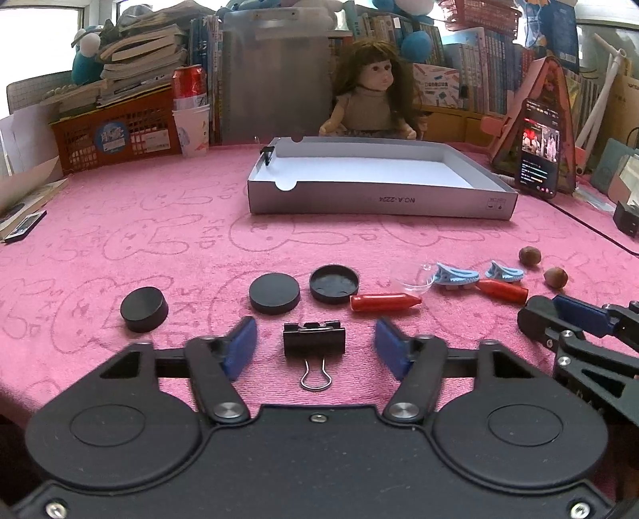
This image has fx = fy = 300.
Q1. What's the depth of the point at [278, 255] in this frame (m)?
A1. 0.238 m from the camera.

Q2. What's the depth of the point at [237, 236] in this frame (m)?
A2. 0.265 m from the camera.

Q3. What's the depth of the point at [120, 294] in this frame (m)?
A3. 0.192 m from the camera.

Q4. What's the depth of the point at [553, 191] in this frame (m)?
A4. 0.364 m from the camera.

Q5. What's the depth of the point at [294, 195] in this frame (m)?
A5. 0.286 m from the camera.

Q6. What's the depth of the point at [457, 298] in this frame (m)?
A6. 0.197 m from the camera.

